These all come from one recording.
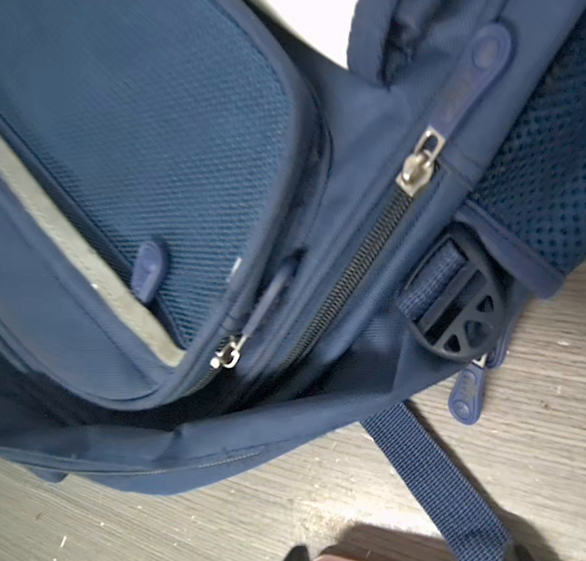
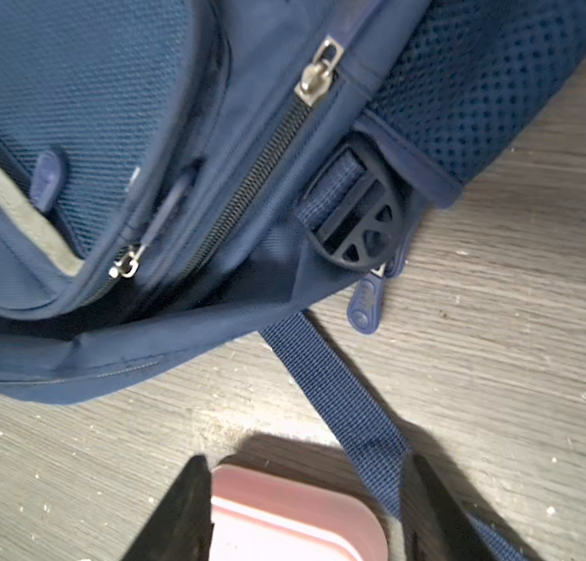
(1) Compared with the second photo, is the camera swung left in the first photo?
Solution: Yes
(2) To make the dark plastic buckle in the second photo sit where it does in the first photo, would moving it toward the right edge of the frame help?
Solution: Yes
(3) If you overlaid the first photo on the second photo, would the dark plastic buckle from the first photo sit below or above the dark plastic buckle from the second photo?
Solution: Below
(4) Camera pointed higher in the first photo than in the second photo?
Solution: Yes
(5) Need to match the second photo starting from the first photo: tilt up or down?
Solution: Down
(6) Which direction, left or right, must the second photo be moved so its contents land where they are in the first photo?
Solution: Right
